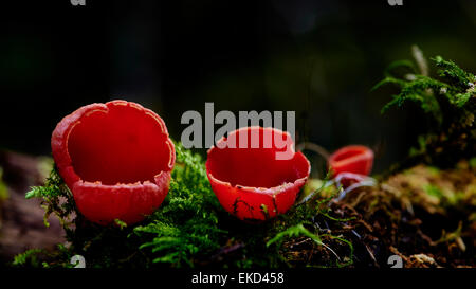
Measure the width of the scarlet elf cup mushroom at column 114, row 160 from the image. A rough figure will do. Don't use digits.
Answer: Thirty-nine millimetres
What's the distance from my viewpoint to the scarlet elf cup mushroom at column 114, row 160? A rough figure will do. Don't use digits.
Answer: One hundred seventy-four millimetres
